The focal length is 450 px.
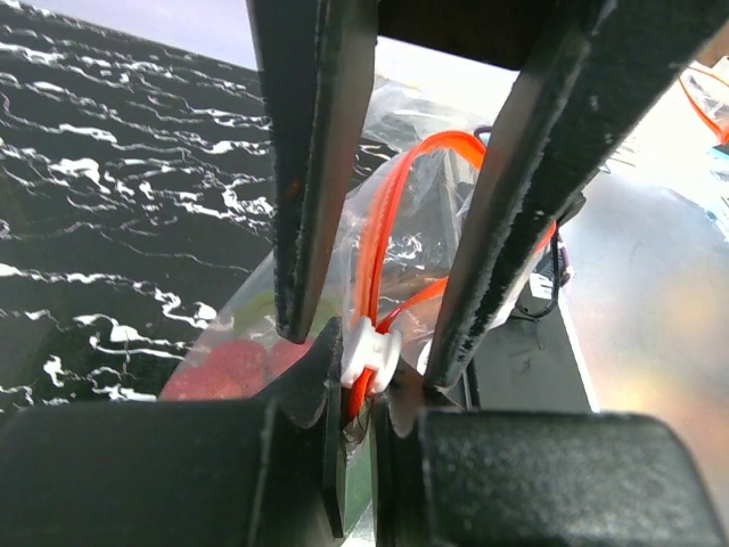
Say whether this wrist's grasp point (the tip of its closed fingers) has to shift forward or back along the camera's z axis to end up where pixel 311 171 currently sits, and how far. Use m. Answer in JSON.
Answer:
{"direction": "back", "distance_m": 0.078}

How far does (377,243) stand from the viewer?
0.119 m

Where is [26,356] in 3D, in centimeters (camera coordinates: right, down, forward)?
(-23.4, 5.4, 30.2)

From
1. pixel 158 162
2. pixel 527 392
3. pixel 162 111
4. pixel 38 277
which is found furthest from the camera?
pixel 162 111

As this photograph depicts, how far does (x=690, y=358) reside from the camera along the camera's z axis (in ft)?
1.665

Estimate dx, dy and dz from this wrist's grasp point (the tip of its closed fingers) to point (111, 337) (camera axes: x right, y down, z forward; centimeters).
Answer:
(-18.8, 2.5, 17.8)

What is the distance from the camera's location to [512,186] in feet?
0.221

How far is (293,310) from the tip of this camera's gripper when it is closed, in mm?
65

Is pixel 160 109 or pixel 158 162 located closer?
pixel 158 162

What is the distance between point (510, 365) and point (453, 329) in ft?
1.204

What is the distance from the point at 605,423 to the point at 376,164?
541mm

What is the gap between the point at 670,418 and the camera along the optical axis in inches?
17.35

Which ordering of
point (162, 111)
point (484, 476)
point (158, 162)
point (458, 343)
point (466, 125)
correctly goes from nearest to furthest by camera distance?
point (484, 476), point (458, 343), point (158, 162), point (162, 111), point (466, 125)

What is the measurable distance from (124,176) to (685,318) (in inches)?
26.03

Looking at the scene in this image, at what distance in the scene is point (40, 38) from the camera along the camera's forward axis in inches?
20.09

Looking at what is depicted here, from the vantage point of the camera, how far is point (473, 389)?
0.398 meters

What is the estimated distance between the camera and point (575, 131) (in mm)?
61

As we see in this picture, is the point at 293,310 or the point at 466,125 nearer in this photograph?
the point at 293,310

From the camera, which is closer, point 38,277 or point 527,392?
point 38,277

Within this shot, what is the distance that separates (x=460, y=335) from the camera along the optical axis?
0.084 m

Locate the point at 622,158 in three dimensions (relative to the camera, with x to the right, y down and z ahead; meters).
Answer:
(0.449, -0.208, 0.771)

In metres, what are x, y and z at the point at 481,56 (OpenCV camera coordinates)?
(0.028, -0.054, 0.107)

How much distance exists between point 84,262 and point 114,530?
391mm

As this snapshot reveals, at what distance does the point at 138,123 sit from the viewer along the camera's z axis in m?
0.473

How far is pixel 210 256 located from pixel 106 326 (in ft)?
0.336

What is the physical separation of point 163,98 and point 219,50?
0.473ft

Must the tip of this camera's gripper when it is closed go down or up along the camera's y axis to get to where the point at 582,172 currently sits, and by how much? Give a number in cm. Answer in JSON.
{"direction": "up", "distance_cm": 3.4}
